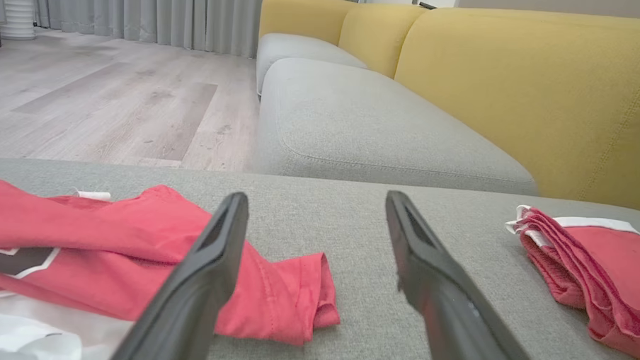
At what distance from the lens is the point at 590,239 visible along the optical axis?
1.019 feet

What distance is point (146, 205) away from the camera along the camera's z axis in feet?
0.867

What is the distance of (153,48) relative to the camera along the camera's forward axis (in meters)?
2.948

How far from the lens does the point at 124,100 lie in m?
1.642

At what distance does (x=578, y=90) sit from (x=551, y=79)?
79 millimetres

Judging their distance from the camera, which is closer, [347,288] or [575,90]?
[347,288]

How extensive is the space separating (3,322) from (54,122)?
1457 millimetres

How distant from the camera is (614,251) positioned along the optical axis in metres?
0.302

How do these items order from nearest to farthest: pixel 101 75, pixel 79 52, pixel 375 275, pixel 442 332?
pixel 442 332, pixel 375 275, pixel 101 75, pixel 79 52

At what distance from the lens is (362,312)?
0.233 metres

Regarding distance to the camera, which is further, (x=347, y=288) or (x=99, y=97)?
(x=99, y=97)

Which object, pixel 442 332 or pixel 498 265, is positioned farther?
pixel 498 265

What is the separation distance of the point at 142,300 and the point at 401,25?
1724mm

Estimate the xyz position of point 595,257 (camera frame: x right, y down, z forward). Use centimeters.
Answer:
(21.2, 6.0, 26.3)

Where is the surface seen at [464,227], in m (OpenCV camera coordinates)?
(0.150, 0.049, 0.361)

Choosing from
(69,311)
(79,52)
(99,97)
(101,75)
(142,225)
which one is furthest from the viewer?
(79,52)

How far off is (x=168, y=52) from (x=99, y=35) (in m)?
0.784

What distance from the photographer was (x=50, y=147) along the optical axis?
1.102 metres

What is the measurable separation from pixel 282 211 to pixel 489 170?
19.90 inches

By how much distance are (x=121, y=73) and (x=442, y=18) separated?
1.844 metres

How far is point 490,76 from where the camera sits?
3.211 feet

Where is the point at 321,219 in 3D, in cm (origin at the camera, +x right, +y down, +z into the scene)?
(0.1, 3.8, 33.1)

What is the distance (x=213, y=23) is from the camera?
3.238 meters
